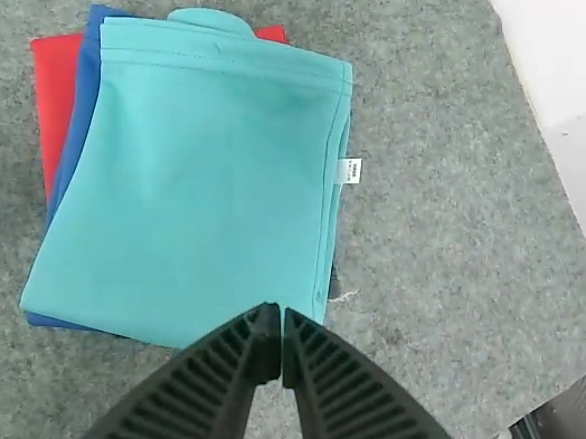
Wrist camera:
From where the picture was taken, the teal shirt located at [192, 181] is about 258 millimetres away.
The photo places the spot at [313, 94] at a depth of 262 millimetres.
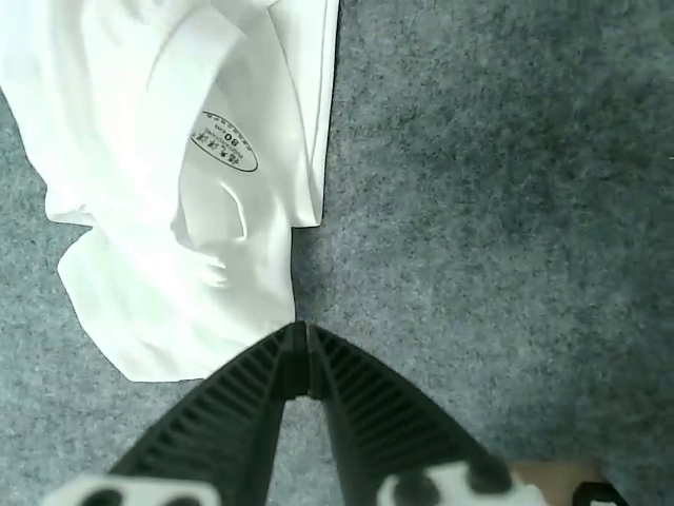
From where the picture was taken, the white shirt located at [159, 211] is about 153 millimetres away.
The photo places the spot at [294, 470] at a depth of 233 millimetres.
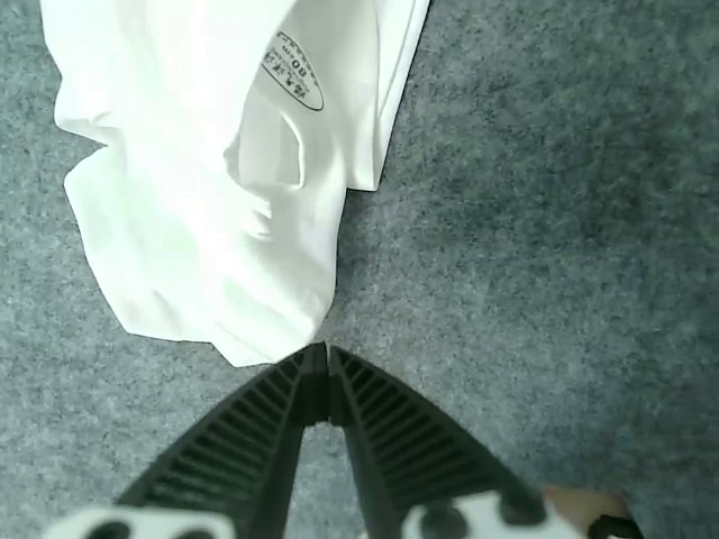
From where the picture was taken, the white shirt located at [215, 168] is about 138 millimetres away.
The photo places the spot at [453, 451] at a depth of 85 millimetres.
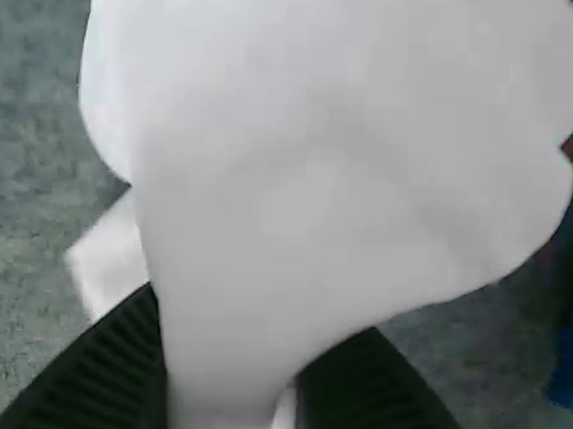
From where the picture was taken, the spot at [29, 282] is about 236 millimetres away.
The photo places the spot at [81, 292] at a depth of 236 millimetres.
